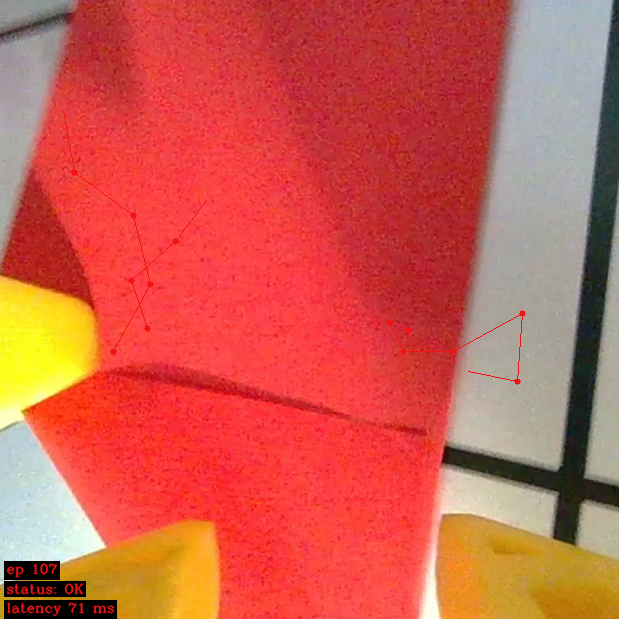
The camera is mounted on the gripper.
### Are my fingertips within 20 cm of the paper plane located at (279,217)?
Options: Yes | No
Yes

